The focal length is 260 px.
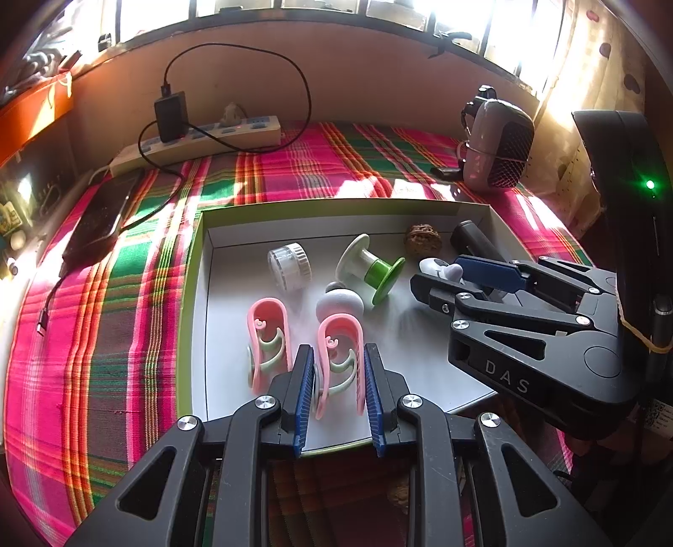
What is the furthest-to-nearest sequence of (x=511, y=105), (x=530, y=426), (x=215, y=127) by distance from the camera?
(x=215, y=127) → (x=511, y=105) → (x=530, y=426)

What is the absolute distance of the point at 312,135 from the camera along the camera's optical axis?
345 millimetres

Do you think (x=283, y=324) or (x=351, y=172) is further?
(x=351, y=172)

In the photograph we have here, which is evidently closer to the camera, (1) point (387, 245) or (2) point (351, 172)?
(1) point (387, 245)

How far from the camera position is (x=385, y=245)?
0.649 ft

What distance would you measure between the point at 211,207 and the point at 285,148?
0.154m

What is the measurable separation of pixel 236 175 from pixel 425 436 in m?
0.276

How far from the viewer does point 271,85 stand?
32.4 cm

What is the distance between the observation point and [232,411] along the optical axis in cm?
11.2

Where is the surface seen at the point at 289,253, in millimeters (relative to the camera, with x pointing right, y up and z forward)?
(-27, 18, 145)

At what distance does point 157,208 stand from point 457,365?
10.93 inches

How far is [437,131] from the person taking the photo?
0.460 meters

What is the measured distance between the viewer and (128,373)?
0.112 metres

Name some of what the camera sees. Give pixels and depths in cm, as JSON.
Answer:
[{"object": "pink clip", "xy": [340, 337], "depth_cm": 12.7}]

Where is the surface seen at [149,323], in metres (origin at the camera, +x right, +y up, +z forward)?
(-0.121, -0.024, 0.136)

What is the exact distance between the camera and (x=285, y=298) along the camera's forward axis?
15.8 centimetres

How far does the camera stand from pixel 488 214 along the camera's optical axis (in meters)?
0.204

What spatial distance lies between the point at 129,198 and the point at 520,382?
33.8 centimetres
